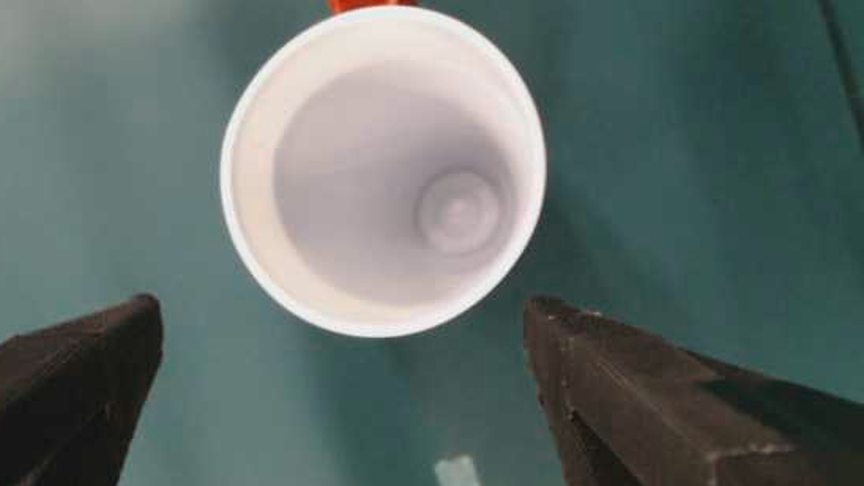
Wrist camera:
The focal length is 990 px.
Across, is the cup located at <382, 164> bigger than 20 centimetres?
no
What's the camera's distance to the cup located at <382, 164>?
about 28.7 centimetres
